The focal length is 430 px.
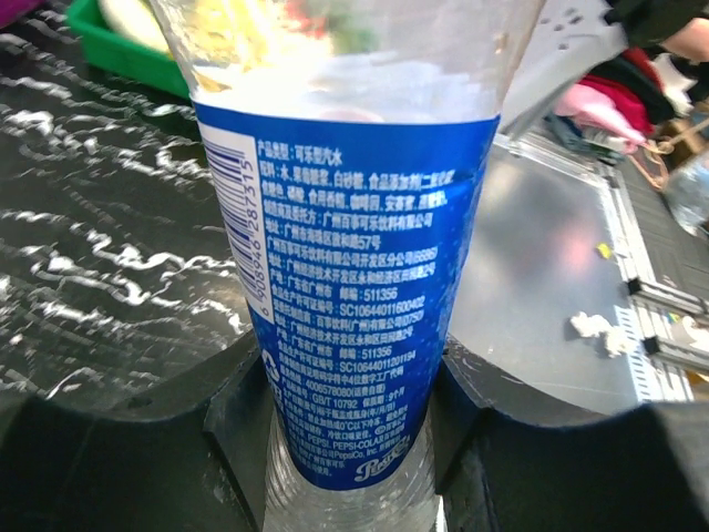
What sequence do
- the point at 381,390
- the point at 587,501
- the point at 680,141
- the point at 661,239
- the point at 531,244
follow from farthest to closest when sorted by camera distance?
the point at 680,141
the point at 661,239
the point at 531,244
the point at 381,390
the point at 587,501

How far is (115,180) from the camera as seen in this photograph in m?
0.484

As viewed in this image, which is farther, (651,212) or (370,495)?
(651,212)

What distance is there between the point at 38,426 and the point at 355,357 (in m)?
0.048

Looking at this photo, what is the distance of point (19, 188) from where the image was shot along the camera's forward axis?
0.438 m

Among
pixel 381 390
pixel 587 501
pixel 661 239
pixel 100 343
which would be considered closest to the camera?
pixel 587 501

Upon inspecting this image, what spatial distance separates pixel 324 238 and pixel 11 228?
487mm

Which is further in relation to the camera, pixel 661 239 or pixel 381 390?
pixel 661 239

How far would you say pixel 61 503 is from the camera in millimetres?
30

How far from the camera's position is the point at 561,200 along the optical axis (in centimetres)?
80.6

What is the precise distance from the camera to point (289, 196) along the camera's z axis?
0.201 ft

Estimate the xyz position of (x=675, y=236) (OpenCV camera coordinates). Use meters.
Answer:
(1.954, -0.205, 2.615)

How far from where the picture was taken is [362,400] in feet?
0.262

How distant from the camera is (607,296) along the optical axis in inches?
28.37

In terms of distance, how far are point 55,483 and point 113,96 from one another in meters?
0.626

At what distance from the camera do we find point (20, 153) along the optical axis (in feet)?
1.498

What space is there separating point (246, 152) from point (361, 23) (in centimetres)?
2.3

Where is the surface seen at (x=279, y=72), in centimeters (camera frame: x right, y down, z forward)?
(-1.0, -2.5, 5.5)

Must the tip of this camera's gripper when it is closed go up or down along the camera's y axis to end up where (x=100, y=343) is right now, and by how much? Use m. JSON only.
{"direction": "down", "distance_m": 0.049}

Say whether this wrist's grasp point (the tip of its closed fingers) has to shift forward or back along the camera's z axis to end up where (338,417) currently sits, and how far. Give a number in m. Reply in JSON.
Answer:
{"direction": "back", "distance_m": 0.068}

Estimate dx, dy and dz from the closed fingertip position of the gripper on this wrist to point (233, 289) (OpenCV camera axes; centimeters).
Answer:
(-13.4, 0.2, 32.7)

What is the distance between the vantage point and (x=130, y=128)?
0.524 m

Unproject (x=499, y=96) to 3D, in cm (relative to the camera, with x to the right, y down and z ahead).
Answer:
(2.1, -2.6, 6.3)

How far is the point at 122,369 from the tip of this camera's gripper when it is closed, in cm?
33.5

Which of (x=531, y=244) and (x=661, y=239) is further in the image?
(x=661, y=239)

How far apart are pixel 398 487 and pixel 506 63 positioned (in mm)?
87

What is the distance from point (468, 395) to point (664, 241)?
9.977 ft
